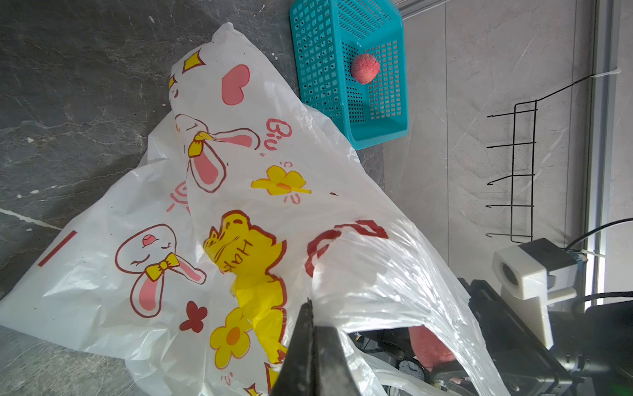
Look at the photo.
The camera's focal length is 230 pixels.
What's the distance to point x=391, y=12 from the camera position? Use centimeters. 48.0
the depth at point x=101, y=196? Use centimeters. 18.8
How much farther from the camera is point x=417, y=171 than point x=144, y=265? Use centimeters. 56.3
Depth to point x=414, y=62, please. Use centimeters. 70.5
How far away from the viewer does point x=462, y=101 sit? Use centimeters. 65.4
